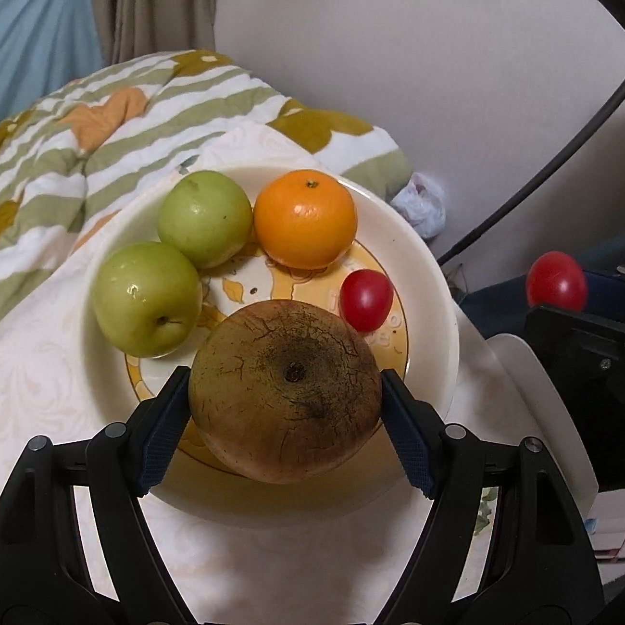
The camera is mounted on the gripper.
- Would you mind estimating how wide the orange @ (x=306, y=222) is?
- About 55 millimetres.
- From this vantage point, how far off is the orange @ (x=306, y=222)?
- About 141 millimetres.
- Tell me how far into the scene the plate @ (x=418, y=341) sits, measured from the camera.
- About 157 millimetres.
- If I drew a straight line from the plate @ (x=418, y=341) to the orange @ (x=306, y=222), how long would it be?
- About 92 millimetres.
